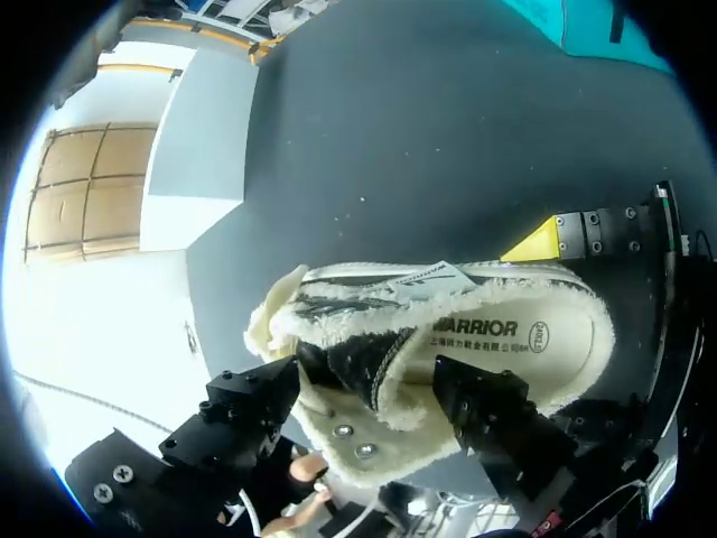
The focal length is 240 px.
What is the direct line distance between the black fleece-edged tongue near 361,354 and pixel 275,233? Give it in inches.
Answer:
7.5 inches
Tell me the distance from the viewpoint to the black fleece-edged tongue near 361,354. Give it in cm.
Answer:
11.0 centimetres
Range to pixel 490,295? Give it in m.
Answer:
0.080 metres
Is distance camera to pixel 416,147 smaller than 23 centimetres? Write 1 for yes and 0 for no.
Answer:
1
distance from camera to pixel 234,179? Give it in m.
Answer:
0.271 metres
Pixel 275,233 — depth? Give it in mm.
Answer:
248 millimetres
